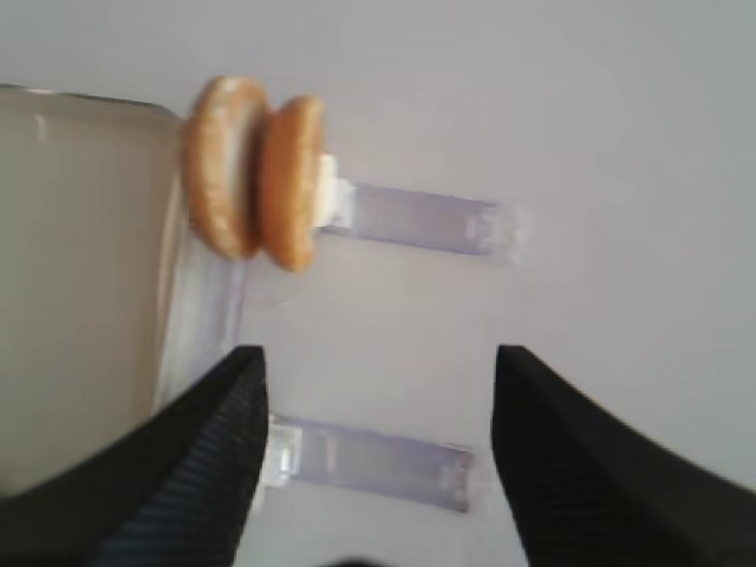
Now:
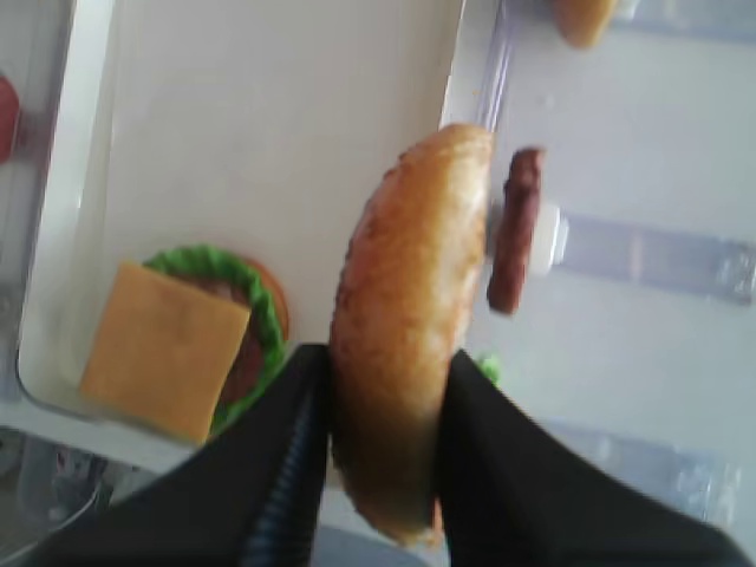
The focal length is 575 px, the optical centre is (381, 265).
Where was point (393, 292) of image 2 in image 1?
moved
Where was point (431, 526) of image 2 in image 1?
moved
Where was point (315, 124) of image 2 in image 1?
[38, 323]
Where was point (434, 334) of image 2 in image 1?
moved
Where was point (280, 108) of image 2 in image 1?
[0, 306]
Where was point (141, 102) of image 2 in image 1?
out of view
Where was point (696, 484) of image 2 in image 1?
out of view
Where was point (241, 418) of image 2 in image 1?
on the gripper
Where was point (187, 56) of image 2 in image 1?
out of view
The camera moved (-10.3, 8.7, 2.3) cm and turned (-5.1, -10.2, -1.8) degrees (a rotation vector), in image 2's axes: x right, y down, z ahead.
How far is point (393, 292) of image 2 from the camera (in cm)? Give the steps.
Match in image 1: it moved, so can't triangulate
Depth ≈ 9.5 cm
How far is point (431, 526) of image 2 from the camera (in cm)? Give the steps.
Match in image 1: it moved, so can't triangulate
Depth ≈ 10.8 cm
